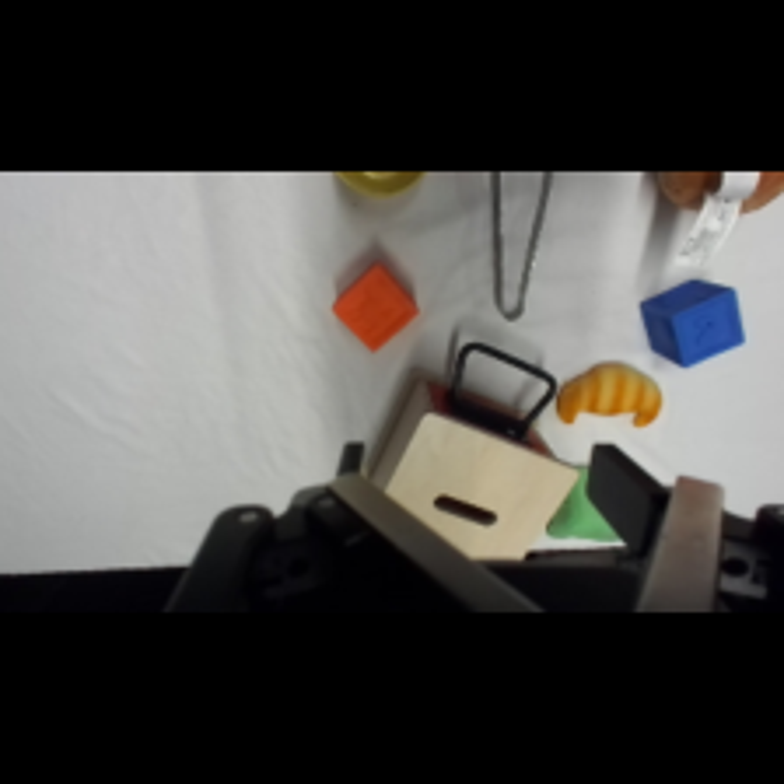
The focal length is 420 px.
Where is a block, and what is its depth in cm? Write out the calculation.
Location: (691, 323)
Edges: (681, 289), (708, 354)
Apparent size = sqrt((708 - 681)**2 + (354 - 289)**2) = 70 px
Real size ~ 6.6 cm
Depth = focal length * real size / apparent size = 420 * 6.6 / 70 = 39.6 cm
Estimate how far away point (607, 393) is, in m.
0.443
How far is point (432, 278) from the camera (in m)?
0.416
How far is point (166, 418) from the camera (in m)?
0.468
